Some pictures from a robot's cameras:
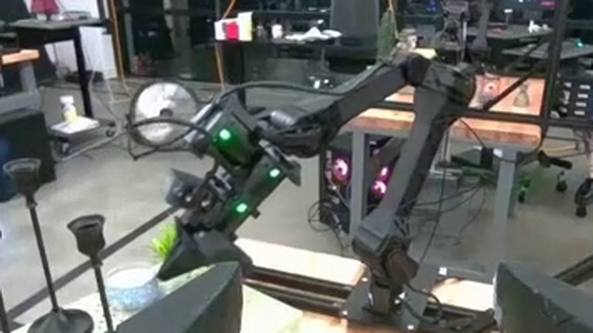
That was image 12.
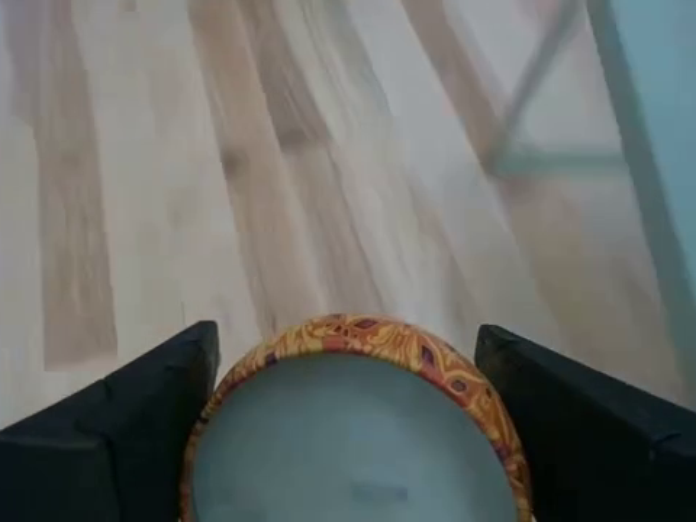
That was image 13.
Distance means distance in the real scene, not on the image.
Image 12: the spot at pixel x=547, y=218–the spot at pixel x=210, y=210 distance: 101.7 in.
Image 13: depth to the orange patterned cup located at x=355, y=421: 3.1 in.
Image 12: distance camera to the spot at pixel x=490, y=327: 34.9 in.
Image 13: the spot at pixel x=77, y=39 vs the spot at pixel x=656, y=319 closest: The spot at pixel x=656, y=319.
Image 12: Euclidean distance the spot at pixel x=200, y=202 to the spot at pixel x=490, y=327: 21.7 in.
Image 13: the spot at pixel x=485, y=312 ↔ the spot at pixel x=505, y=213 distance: 2.9 in.
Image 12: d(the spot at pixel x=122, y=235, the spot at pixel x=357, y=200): 43.8 in.
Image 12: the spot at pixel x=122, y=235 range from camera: 99.4 in.
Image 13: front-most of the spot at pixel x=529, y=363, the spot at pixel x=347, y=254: The spot at pixel x=529, y=363.
